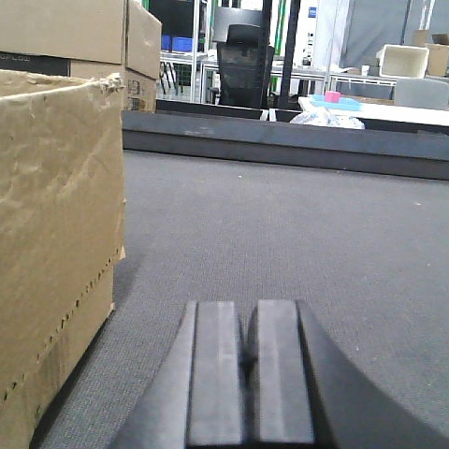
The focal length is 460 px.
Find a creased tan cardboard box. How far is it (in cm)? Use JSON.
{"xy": [29, 234], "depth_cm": 23.3}
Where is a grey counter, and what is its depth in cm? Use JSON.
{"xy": [339, 243], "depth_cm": 59.3}
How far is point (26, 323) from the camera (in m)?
0.242
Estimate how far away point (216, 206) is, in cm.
68.6
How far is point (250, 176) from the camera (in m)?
0.856
